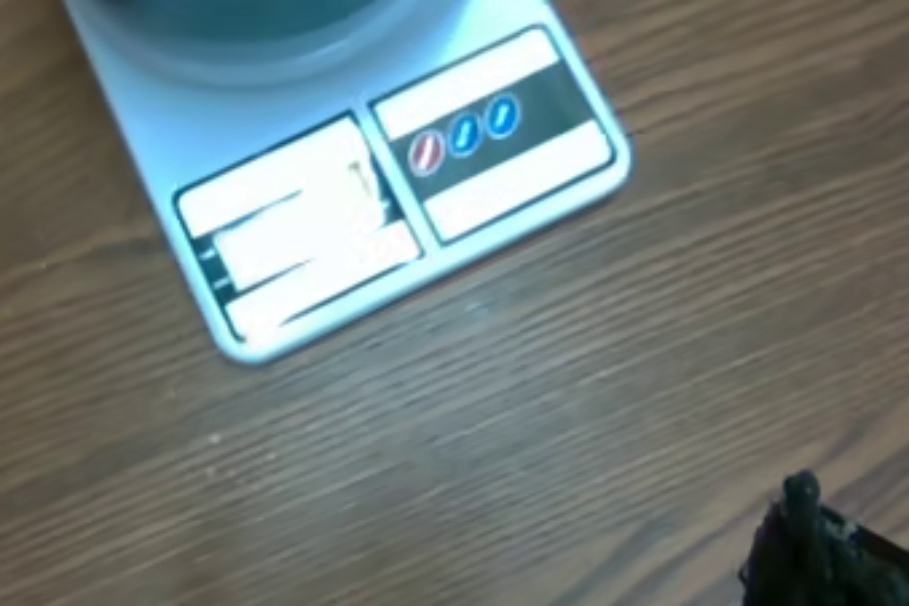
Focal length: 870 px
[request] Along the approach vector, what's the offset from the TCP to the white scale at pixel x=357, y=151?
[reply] approximately 203 mm
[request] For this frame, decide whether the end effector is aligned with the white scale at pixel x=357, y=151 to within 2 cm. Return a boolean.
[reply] false
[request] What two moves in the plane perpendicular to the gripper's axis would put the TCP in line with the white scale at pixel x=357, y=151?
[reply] right: 2 mm, down: 32 mm
